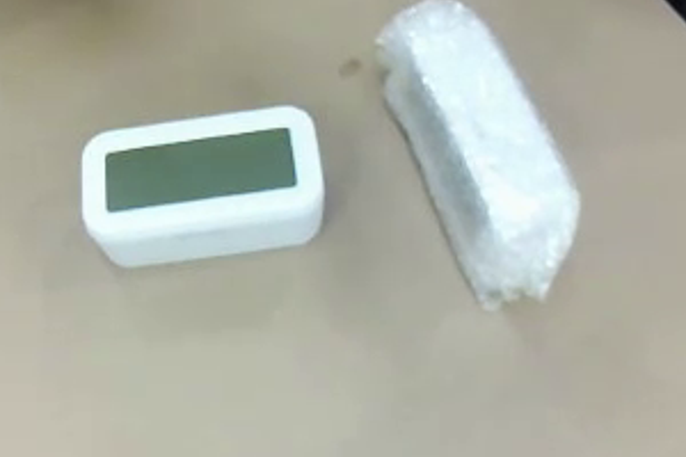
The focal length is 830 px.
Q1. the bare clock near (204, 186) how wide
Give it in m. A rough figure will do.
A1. 0.07

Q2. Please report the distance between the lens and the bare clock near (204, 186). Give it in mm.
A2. 418

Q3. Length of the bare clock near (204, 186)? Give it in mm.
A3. 124

